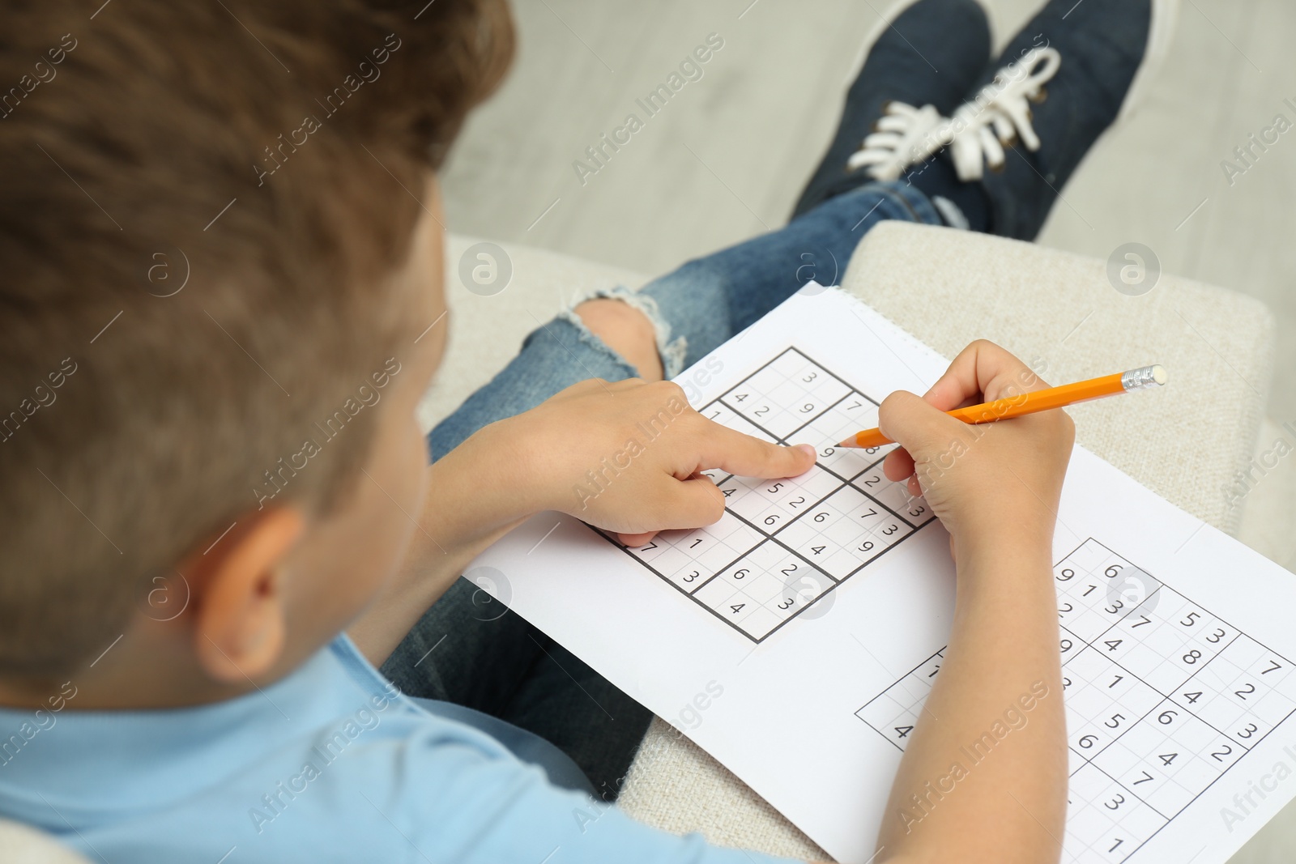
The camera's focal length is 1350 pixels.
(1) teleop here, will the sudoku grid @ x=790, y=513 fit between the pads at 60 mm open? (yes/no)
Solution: No.
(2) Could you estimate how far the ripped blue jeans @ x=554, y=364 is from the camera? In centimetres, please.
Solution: 76.4 cm.
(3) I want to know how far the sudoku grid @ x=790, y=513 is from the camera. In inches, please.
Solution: 25.6 in.
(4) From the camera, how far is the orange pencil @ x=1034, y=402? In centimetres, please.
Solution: 61.5 cm.
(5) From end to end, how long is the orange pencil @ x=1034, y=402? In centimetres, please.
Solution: 15.1 cm.
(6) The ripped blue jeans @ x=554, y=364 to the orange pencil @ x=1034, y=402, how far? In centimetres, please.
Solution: 27.5 cm.
